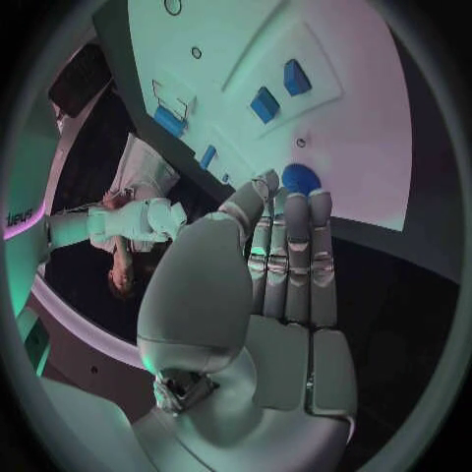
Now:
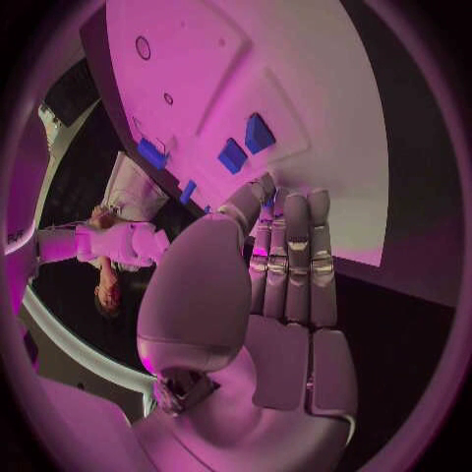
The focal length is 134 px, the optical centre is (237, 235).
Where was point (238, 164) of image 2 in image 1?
[271, 111]
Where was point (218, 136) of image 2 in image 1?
[249, 87]
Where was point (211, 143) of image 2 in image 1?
[240, 96]
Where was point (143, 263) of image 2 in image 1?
[158, 238]
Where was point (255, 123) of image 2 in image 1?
[293, 68]
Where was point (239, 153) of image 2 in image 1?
[272, 102]
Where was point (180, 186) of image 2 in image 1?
[196, 156]
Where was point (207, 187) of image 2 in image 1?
[228, 151]
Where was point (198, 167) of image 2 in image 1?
[220, 129]
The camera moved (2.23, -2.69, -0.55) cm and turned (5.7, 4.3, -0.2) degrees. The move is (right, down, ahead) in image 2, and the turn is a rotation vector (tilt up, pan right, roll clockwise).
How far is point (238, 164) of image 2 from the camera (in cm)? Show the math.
Match in image 1: (271, 111)
Lens distortion: too large to triangulate
Depth ≈ 11.2 cm
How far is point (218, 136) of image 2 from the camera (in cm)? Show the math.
Match in image 1: (249, 87)
Lens distortion: too large to triangulate
Depth ≈ 11.6 cm
